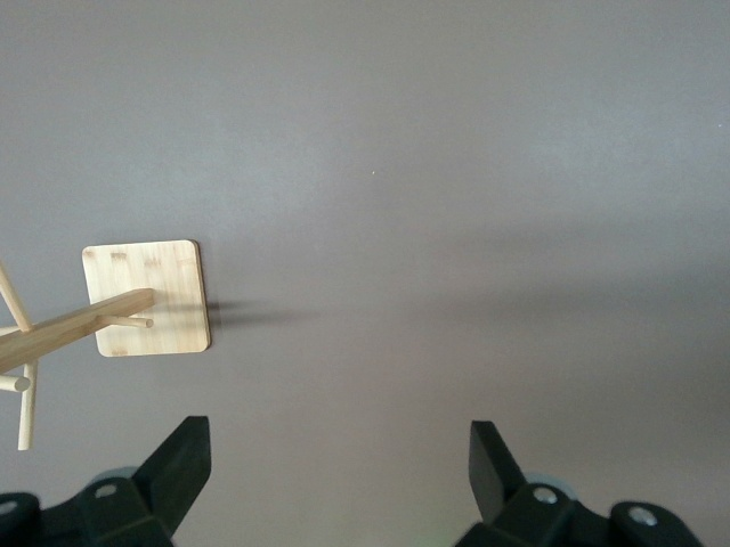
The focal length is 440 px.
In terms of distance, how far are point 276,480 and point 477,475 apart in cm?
60.7

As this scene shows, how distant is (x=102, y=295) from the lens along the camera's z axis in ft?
2.023

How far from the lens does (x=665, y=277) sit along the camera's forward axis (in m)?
0.605

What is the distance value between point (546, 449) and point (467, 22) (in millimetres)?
603

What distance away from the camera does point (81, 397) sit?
65.4 centimetres

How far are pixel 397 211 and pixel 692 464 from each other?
575 millimetres

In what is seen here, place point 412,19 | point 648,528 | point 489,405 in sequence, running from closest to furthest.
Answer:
point 648,528 < point 412,19 < point 489,405

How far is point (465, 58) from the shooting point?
56.5cm

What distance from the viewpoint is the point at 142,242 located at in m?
0.614

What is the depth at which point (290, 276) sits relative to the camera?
61.7 cm

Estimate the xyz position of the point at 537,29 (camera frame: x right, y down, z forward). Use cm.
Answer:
(21.5, -31.7, 55.7)

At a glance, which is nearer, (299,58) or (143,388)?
(299,58)

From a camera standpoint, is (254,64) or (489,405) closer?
(254,64)

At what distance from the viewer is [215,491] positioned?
0.677 m

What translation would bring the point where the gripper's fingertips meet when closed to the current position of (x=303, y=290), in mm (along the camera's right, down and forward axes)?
(-80, -46, 456)

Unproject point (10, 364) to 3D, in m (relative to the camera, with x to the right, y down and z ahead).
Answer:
(-0.302, 0.072, 0.370)

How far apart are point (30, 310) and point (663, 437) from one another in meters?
0.940

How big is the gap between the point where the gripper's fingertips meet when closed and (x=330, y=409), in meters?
0.504

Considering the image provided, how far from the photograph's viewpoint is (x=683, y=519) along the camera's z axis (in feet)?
2.177

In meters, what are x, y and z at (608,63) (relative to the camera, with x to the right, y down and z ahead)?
(0.307, -0.276, 0.561)

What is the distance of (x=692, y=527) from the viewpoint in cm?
66.5

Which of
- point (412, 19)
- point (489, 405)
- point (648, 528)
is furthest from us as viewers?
point (489, 405)

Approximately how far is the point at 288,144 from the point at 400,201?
16.9cm

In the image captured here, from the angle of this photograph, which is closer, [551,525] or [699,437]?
[551,525]

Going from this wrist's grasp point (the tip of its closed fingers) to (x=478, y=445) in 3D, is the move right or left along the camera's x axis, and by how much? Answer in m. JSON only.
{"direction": "right", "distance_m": 0.045}

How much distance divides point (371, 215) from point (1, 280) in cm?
40.0

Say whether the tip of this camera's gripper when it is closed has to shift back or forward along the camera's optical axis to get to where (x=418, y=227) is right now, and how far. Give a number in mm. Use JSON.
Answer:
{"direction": "forward", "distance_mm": 438}
